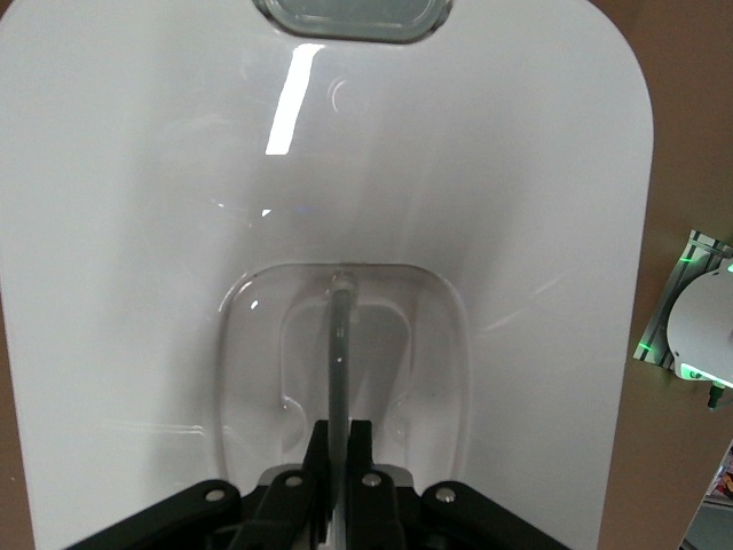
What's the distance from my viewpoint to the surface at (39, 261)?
168 mm

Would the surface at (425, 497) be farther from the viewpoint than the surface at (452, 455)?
no

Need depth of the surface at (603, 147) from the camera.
205 mm

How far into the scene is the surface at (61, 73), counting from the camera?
155 mm

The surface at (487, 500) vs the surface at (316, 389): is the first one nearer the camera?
yes

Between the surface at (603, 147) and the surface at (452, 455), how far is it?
169 mm

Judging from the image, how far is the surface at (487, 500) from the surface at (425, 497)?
15 mm

